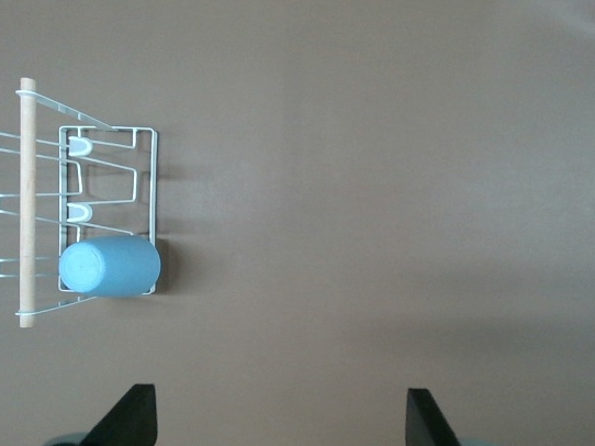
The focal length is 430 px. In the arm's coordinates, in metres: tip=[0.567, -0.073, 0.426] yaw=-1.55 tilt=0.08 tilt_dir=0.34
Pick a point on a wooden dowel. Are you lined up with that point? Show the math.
Wooden dowel: pixel (27, 103)
Where the gripper would land: (309, 292)
Error right in the picture ≈ -0.272 m
Error up in the picture ≈ 0.209 m
Picture right, in the arm's axes = (cos(yaw), sin(yaw)) = (cos(-1.55), sin(-1.55)) = (0.021, -1.000)
Picture up, in the arm's axes = (-sin(yaw), cos(yaw)) = (1.000, 0.021)
Move = error right × picture right + error up × picture up = -0.272 × (0.021, -1.000) + 0.209 × (1.000, 0.021) = (0.203, 0.276) m
Goal = tip + move = (0.567, -0.073) + (0.203, 0.276) = (0.770, 0.203) m
Length of the move = √(0.203² + 0.276²) = 0.343 m
Lined up (within 0.02 m)? 0.343 ≥ 0.02, so no
